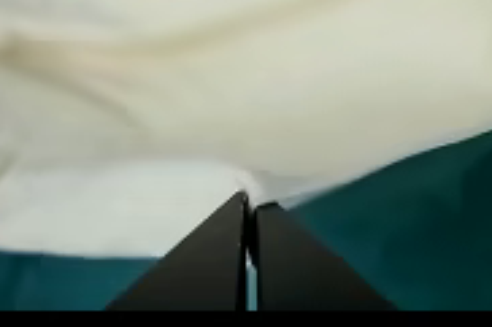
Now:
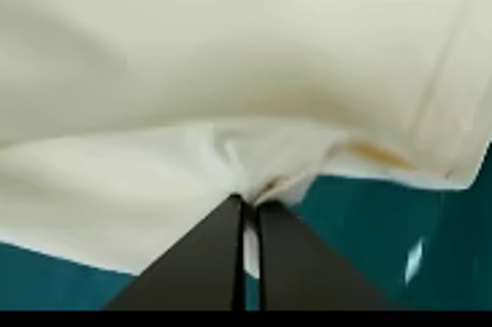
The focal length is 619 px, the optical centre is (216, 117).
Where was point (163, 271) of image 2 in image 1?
on the gripper
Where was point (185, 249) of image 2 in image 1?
on the gripper
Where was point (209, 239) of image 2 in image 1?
on the gripper
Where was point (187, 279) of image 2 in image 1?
on the gripper
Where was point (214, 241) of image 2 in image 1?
on the gripper
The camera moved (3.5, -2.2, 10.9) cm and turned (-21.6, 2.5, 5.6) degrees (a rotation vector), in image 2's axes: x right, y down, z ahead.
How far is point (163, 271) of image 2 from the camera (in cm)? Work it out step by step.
Same point in image 1: it moves with the camera, so can't triangulate
Depth by eye ≈ 11.8 cm
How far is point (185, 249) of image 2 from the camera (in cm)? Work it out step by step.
Same point in image 1: it moves with the camera, so can't triangulate
Depth by eye ≈ 12.9 cm
